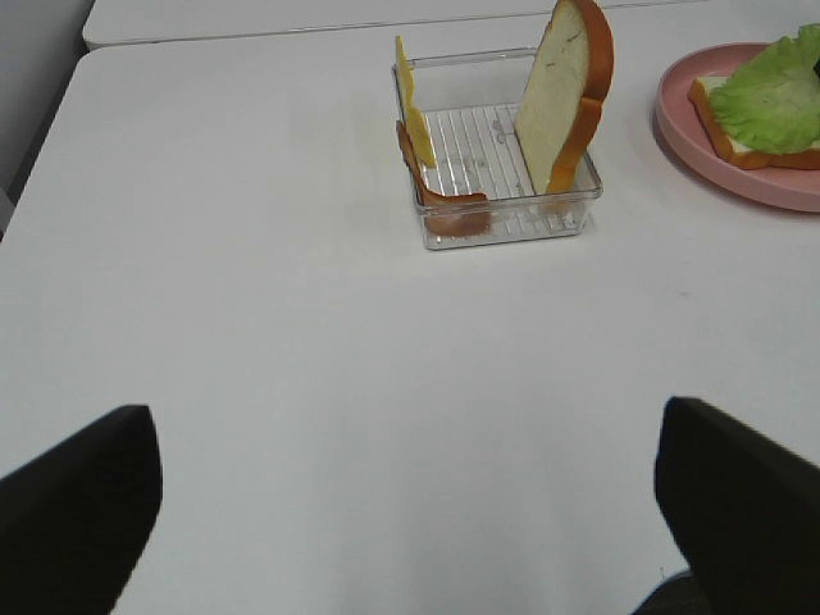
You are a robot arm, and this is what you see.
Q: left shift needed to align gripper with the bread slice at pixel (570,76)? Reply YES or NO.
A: NO
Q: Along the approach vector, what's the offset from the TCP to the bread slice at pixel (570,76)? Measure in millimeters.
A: 363 millimeters
